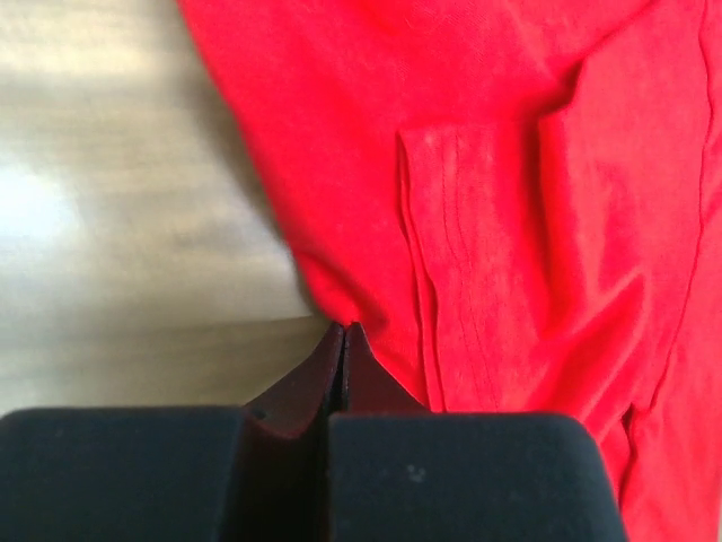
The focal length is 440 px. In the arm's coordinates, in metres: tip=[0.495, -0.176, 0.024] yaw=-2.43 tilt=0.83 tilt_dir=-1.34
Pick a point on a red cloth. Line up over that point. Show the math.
Red cloth: at (492, 174)
Where the gripper would land: (342, 330)
Gap right in the image ≈ 0.062 m
Gap up in the image ≈ 0.054 m
Image right, in the arm's axes = (cos(yaw), sin(yaw)) = (cos(-2.43), sin(-2.43)) = (-0.757, -0.653)
Image up, in the arm's axes = (-sin(yaw), cos(yaw)) = (0.653, -0.757)
Move = gap right * image right + gap up * image up = 0.062 * (-0.757, -0.653) + 0.054 * (0.653, -0.757) = (-0.012, -0.081) m
Goal = tip + move = (0.495, -0.176) + (-0.012, -0.081) = (0.483, -0.257) m
Length of the move = sqrt((-0.012)^2 + (-0.081)^2) = 0.082 m
Already lined up (within 0.02 m)? 0.082 >= 0.02, so no
